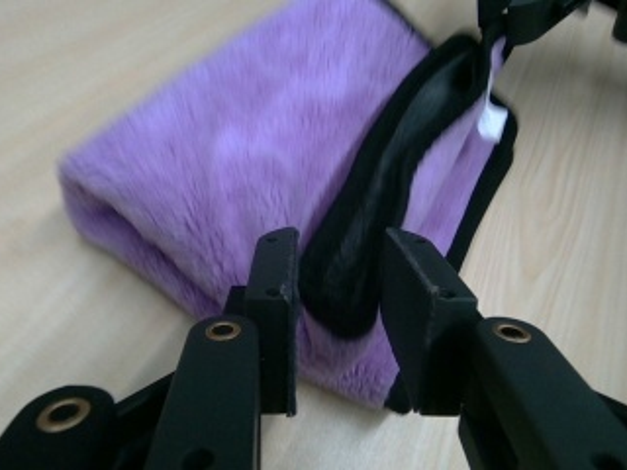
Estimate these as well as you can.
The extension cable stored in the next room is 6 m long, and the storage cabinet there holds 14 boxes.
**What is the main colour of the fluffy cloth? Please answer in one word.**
Purple

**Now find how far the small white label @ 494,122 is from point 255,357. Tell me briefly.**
Between point 255,357 and the small white label @ 494,122, the distance is 22.8 cm.

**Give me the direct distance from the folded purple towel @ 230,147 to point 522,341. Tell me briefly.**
The real-world distance between the folded purple towel @ 230,147 and point 522,341 is approximately 14.4 cm.

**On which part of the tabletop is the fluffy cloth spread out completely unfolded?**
The cloth is folded, not spread out.

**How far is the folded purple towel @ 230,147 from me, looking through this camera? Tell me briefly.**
Along the camera's viewing axis, the folded purple towel @ 230,147 is 18.4 cm out.

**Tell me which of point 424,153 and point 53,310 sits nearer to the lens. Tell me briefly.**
Of point 424,153 and point 53,310, nearest the camera position is point 53,310.

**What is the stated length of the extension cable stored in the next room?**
6 m

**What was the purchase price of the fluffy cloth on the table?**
The price of the cloth cannot be determined from the photo.

